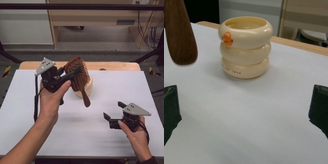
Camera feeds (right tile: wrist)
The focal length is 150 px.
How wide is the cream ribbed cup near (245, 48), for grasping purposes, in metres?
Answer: approx. 0.096 metres
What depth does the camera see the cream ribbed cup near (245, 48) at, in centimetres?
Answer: approx. 25.6 centimetres
